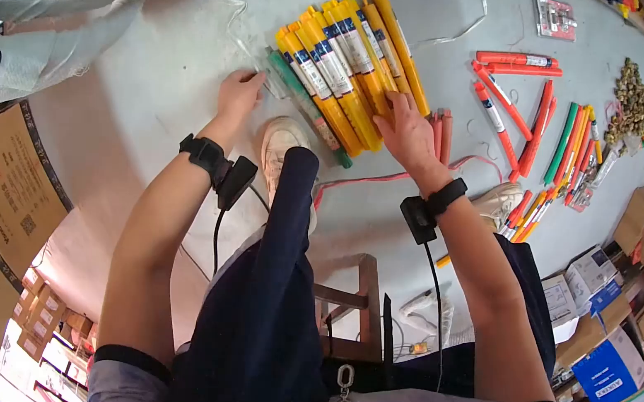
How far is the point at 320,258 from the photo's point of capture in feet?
2.12

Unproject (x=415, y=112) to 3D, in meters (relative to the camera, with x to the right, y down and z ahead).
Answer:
(0.126, -0.118, 0.314)

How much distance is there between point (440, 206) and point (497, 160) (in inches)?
12.27

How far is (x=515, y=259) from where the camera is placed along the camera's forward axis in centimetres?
39.1

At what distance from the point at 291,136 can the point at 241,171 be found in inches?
5.32

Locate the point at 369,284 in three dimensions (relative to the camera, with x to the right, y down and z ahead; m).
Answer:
(0.110, 0.198, 0.569)

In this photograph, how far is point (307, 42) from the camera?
320 millimetres

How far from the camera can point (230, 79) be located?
32.2cm

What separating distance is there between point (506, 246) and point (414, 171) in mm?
311

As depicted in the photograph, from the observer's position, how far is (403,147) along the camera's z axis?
32.2 centimetres

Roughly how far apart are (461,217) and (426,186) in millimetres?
62

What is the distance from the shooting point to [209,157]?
0.27 meters

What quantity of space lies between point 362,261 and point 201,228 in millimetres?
397

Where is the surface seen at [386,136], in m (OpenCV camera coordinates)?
(0.091, -0.090, 0.341)

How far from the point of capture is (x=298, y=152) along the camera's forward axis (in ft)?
1.04

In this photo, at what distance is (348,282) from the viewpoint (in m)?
0.64

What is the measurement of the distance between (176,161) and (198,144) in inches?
1.29

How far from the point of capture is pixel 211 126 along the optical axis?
0.28 meters
